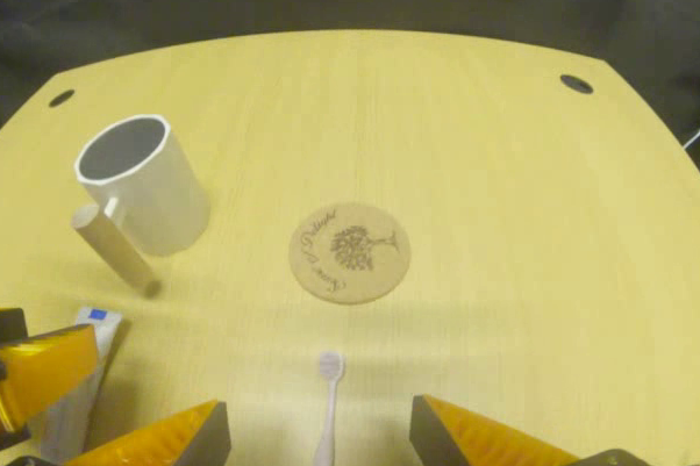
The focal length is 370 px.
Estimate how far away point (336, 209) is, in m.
0.297
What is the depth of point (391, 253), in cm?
26.8
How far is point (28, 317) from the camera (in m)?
0.258
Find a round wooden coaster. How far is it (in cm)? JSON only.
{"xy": [348, 244], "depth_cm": 27.5}
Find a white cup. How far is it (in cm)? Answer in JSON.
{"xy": [136, 174], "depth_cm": 20.9}
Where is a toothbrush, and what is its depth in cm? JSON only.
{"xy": [333, 364], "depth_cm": 22.3}
